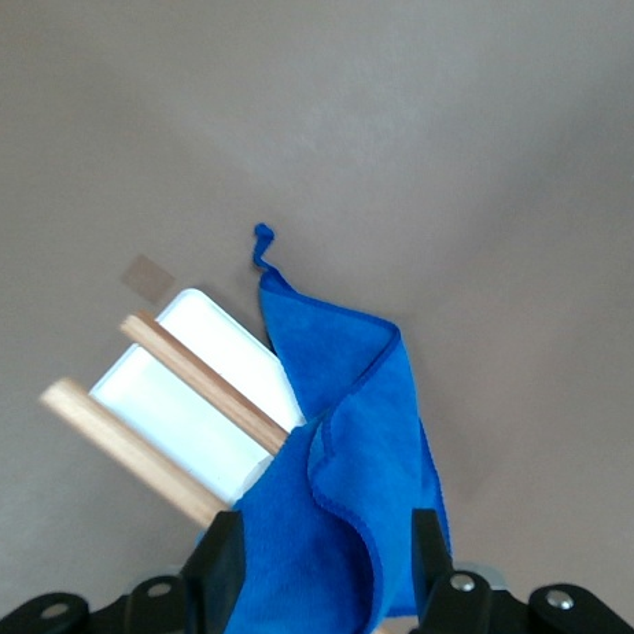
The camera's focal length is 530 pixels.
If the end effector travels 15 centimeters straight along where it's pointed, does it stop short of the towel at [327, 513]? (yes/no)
no
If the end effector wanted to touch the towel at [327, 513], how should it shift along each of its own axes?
0.6 centimeters to the left, 3.4 centimeters down, 9.3 centimeters forward
